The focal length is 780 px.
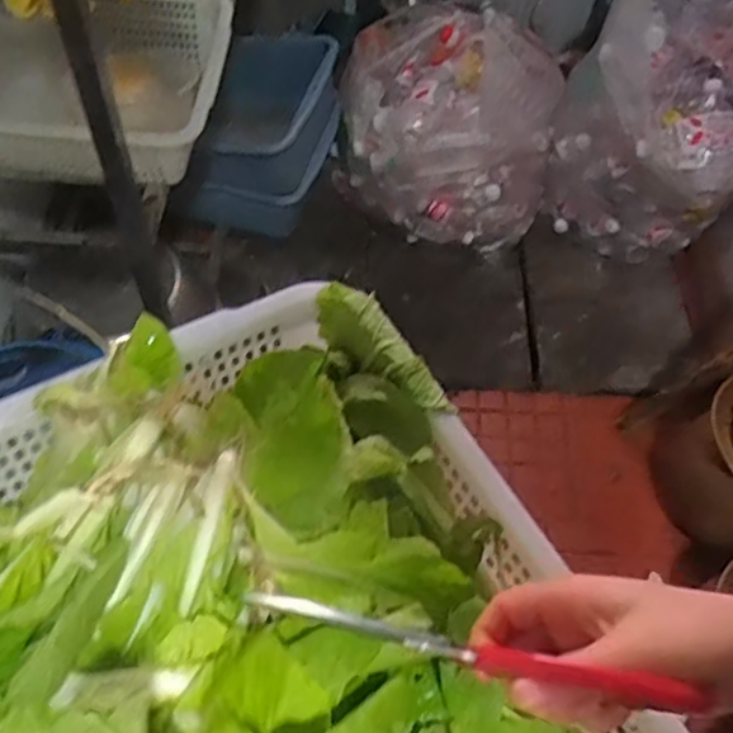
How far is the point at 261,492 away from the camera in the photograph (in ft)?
1.723

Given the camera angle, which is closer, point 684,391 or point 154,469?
point 154,469

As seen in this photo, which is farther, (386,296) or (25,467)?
(386,296)

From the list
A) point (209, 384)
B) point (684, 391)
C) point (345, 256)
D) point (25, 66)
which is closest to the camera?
point (209, 384)

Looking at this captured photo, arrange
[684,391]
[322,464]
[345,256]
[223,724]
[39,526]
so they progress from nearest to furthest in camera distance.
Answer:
1. [223,724]
2. [39,526]
3. [322,464]
4. [684,391]
5. [345,256]

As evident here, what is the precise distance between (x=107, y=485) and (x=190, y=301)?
1078mm

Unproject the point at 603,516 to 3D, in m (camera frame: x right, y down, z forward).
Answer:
(0.472, 0.300, 1.545)

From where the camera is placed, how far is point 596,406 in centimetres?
179.4

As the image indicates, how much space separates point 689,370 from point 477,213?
1.917 ft

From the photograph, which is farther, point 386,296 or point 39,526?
point 386,296

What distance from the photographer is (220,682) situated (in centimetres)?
43.4

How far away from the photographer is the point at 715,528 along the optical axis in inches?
55.63

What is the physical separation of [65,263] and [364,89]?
0.675m

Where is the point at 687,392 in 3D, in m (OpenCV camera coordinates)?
(0.651, 0.053, 1.570)

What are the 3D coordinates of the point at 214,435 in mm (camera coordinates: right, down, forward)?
(-103, 47, 527)

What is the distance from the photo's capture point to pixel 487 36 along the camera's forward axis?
1.537 metres

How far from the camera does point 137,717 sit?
35.9 cm

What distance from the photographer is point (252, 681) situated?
1.441 feet

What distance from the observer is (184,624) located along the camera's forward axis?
0.463 metres

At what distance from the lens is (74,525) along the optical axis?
0.468 meters

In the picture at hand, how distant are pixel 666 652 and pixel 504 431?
1.363 metres

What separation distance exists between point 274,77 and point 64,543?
122.9cm

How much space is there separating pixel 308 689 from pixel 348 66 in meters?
1.566
